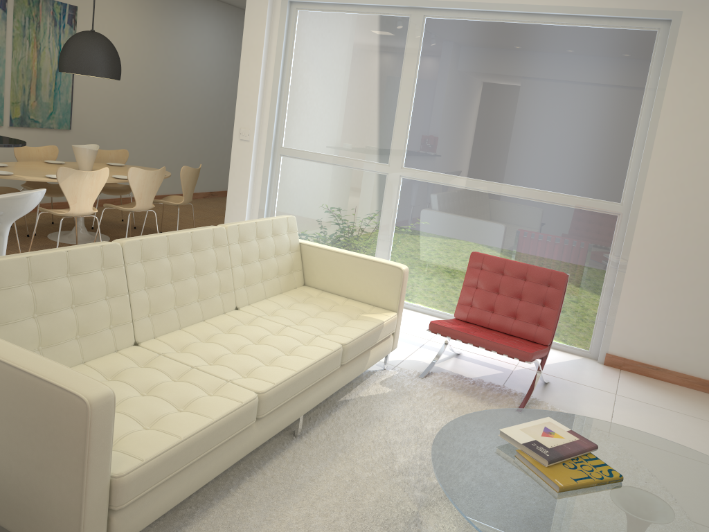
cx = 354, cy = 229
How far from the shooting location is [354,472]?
9.50 feet

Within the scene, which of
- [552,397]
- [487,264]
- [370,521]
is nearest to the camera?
[370,521]

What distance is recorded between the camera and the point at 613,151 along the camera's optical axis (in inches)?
187

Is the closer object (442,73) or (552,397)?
(552,397)

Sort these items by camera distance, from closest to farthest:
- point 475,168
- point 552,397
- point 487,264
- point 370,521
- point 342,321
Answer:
point 370,521, point 342,321, point 552,397, point 487,264, point 475,168

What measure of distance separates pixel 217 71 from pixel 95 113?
98.9 inches

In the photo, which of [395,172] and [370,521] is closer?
[370,521]

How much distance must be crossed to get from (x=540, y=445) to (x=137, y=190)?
4.79 m

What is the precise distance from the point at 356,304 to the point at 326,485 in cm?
146

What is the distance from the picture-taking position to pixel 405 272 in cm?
400

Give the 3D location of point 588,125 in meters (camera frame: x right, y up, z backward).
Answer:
(1.84, 0.82, -4.81)

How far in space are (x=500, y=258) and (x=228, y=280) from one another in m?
1.95

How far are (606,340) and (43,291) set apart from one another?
4066 millimetres

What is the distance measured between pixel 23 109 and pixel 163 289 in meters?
5.24

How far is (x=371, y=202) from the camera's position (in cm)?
571

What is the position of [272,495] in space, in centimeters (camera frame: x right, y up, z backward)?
(-35, -114, -264)

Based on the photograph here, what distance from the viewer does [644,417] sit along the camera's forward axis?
3.98 m

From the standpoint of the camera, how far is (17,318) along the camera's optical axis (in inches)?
94.6

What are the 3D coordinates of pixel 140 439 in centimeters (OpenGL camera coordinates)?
(-75, -74, -215)

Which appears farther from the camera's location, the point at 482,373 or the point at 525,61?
the point at 525,61

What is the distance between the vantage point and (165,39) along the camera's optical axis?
29.2 feet

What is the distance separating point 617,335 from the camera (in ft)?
15.8

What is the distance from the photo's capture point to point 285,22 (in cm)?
584
